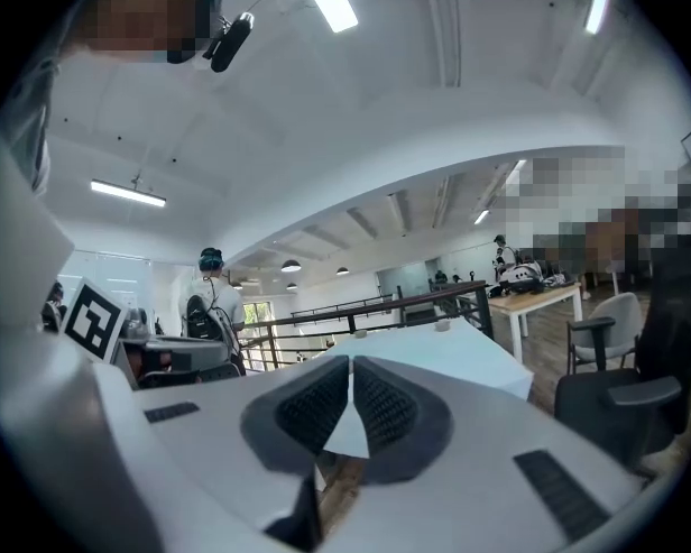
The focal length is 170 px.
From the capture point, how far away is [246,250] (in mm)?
2585

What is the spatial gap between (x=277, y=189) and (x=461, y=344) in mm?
2823

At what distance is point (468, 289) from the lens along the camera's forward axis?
1290 millimetres

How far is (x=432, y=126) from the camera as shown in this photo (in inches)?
55.46

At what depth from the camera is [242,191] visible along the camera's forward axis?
2.73 m

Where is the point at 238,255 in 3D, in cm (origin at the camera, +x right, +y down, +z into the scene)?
(-188.3, -36.6, 269.2)

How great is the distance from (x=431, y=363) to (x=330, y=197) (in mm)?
1879

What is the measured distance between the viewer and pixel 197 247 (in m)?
3.29

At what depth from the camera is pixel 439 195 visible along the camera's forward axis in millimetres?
4359

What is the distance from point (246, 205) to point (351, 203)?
2047mm

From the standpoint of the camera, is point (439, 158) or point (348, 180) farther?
point (348, 180)

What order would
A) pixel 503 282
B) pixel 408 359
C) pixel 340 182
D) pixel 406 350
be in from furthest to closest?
pixel 340 182 → pixel 503 282 → pixel 406 350 → pixel 408 359

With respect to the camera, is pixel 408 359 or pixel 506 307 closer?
pixel 408 359

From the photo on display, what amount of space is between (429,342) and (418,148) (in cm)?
188.6

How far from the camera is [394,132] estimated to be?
1.60 m

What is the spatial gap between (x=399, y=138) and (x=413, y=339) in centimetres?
208.2

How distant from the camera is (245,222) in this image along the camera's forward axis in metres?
2.61

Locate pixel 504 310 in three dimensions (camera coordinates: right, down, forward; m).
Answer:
(1.357, 0.298, 1.114)

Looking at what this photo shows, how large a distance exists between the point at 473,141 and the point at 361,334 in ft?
7.40

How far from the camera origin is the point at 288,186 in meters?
2.21

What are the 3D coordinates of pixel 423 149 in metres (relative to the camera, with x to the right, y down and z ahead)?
(0.826, -1.354, 1.449)

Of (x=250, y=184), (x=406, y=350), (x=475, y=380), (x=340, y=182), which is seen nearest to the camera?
(x=475, y=380)

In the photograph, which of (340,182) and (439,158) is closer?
(439,158)
